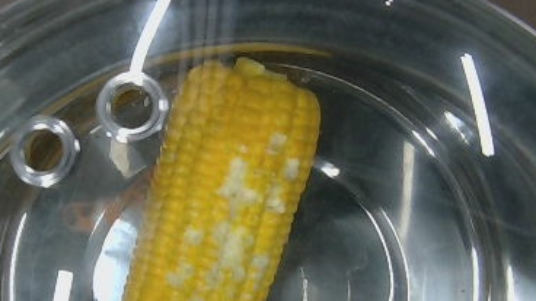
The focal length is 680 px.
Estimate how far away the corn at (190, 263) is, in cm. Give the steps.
True size ≈ 4.9 cm
Endpoints: (135, 247), (269, 286)
Apparent size = √((269 − 135)² + (286 − 247)²) = 140 px
Depth = focal length × true size / apparent size = 680 × 4.9 / 140 = 23.8 cm
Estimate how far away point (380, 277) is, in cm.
27.9
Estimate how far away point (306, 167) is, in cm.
22.7
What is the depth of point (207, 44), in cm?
20.6
